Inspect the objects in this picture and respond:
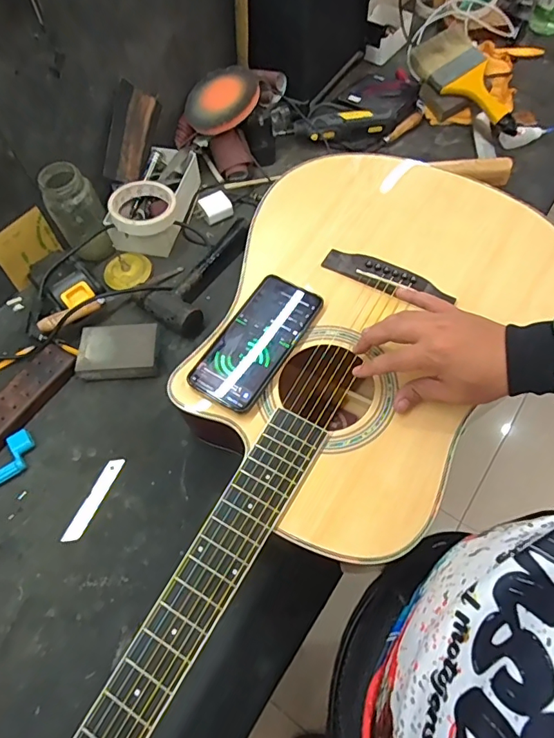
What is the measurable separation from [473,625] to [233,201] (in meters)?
0.69

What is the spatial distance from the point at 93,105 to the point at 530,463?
123.3 cm

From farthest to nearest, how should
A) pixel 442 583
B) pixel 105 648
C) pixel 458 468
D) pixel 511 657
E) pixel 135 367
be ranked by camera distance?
pixel 458 468 → pixel 135 367 → pixel 105 648 → pixel 442 583 → pixel 511 657

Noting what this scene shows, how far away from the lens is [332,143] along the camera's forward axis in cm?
82.2

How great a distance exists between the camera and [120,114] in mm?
687

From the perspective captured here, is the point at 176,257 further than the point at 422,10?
No

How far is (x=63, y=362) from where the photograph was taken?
2.062 ft

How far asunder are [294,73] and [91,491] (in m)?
0.75

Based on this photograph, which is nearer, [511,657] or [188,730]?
[511,657]

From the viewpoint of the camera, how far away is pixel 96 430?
1.971 ft

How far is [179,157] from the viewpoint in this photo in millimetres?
769

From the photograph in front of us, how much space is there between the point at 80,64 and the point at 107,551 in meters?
0.62

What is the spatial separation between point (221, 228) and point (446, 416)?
47.0cm

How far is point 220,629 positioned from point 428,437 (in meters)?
0.28

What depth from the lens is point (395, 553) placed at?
0.42m

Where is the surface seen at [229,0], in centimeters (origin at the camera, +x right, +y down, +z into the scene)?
(-7.7, -59.2, 76.6)

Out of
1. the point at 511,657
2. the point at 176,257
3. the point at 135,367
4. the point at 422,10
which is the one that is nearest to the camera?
the point at 511,657

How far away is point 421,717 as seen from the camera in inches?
10.21

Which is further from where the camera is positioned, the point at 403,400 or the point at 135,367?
the point at 135,367

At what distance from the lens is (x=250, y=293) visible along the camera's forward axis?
1.801 ft

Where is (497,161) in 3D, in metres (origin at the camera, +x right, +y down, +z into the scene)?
(0.348, -0.326, 0.752)

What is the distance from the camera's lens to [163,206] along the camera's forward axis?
73.3 centimetres

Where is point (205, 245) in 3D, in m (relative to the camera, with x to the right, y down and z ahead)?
(-0.110, -0.191, 0.734)
